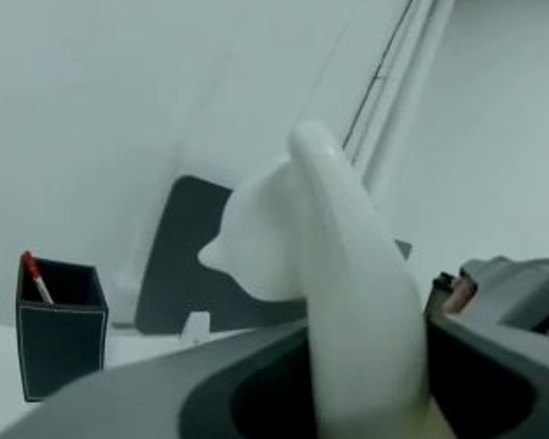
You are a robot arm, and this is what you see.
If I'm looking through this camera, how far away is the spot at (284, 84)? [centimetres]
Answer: 64.8 centimetres.
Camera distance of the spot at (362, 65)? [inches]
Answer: 31.3 inches.
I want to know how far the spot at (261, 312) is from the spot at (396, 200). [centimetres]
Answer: 75.4 centimetres.
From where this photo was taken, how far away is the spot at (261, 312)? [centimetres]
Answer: 49.5 centimetres.
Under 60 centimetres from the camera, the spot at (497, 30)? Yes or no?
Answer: No.
